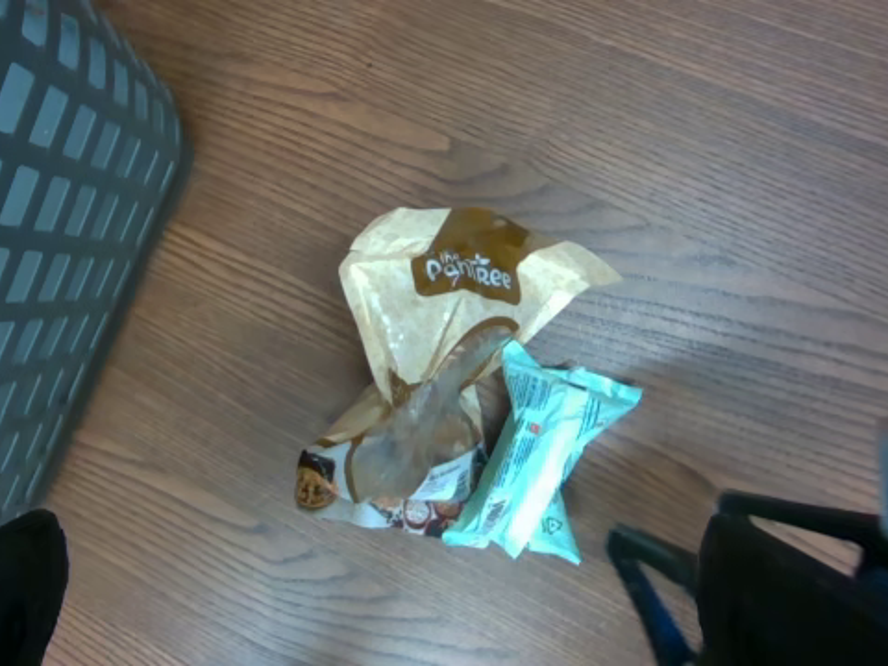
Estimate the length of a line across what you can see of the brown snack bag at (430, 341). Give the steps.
Real size ≈ 19.1 cm
Opposite edges: (315, 512), (511, 222)
Size in the image = sqrt((511 - 315)^2 + (512 - 222)^2) = 350 px
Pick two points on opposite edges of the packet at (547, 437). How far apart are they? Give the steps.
Real size ≈ 11.1 cm
Opposite edges: (507, 549), (573, 369)
Size in the image = sqrt((573 - 507)^2 + (549 - 369)^2) = 192 px
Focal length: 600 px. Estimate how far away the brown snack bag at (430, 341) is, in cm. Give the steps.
Distance from the camera = focal length * real size / size in the image = 600 * 19.1 / 350 = 32.7 cm
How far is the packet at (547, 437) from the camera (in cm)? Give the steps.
Distance from the camera = focal length * real size / size in the image = 600 * 11.1 / 192 = 34.7 cm
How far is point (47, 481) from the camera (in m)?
0.43
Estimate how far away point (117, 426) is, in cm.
42.7
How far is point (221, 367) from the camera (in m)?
0.41
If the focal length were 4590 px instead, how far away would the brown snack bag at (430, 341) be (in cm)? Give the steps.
Distance from the camera = focal length * real size / size in the image = 4590 * 19.1 / 350 = 250.5 cm
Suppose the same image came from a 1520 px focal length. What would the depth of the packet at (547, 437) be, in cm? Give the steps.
Distance from the camera = focal length * real size / size in the image = 1520 * 11.1 / 192 = 87.9 cm
